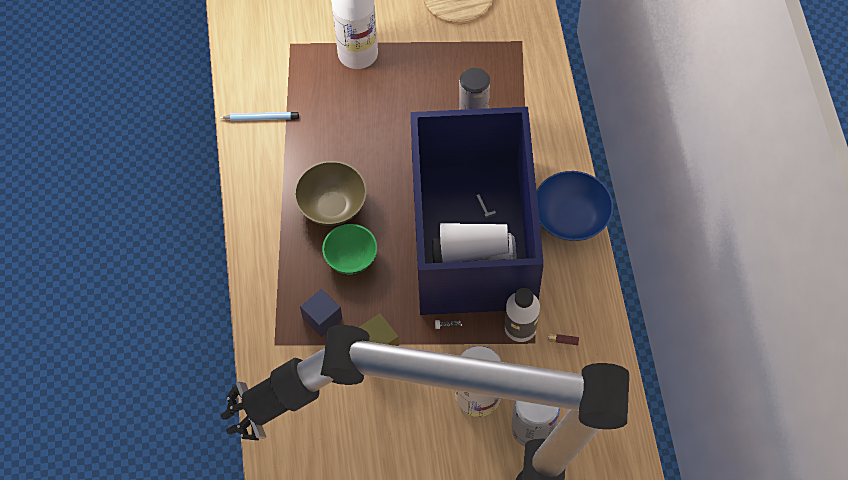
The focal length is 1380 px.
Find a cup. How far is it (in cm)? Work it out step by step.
Location: (473, 241)
Opposite edges: (441, 243), (508, 243)
Apparent size = 508 − 441 = 67 px
True size ≈ 10.9 cm
Distance = focal length × true size / apparent size = 1380 × 10.9 / 67 = 224.5 cm
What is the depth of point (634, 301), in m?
3.241
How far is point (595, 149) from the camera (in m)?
3.437
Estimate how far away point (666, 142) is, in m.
2.777
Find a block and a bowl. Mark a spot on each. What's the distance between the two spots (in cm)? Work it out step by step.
Block: at (321, 312), depth ≈ 230.5 cm
Bowl: at (574, 205), depth ≈ 244.5 cm
Gap in the image plane ≈ 47.3 cm
Depth gap = 244.5 − 230.5 = 14.0 cm
Straight-line distance = √(gap in the image plane² + depth gap²) = √(47.3² + 14.0²) = 49.3 cm
